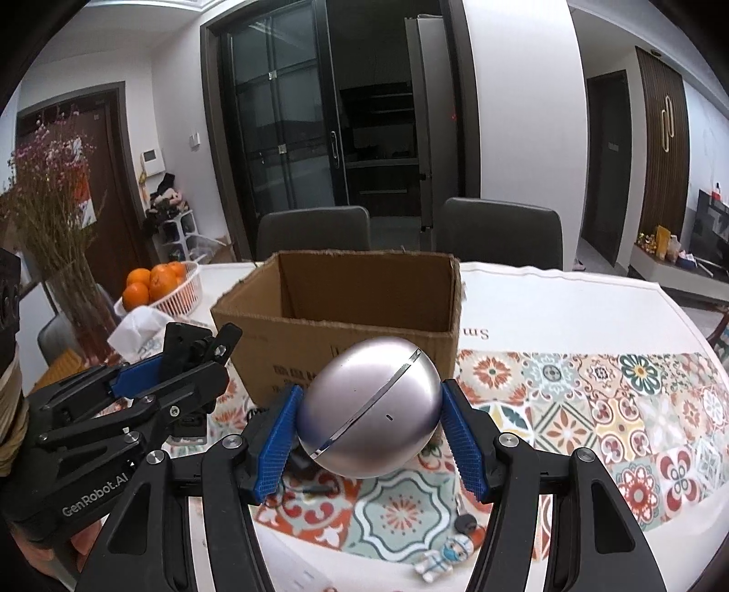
Prompt: Now find how far the spot at (510, 140) is from the spot at (227, 126). Give it in cm.
Response: 165.7 cm

Prompt: which is nearer, the spot at (383, 149) or the spot at (510, 140)
Response: the spot at (510, 140)

Prompt: What depth would a depth sensor at the camera report for the spot at (552, 371) (cm)?
Response: 32.5 cm

